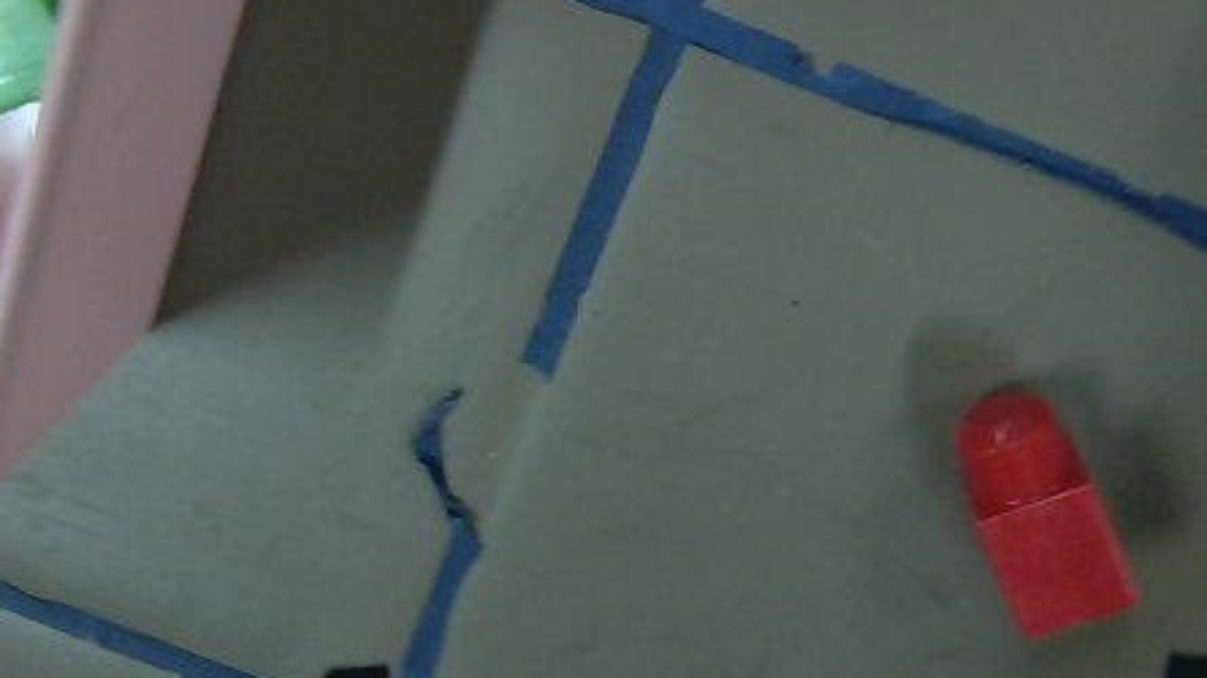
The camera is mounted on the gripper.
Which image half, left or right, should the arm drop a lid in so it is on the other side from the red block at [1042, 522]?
left
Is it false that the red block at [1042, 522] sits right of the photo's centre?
no
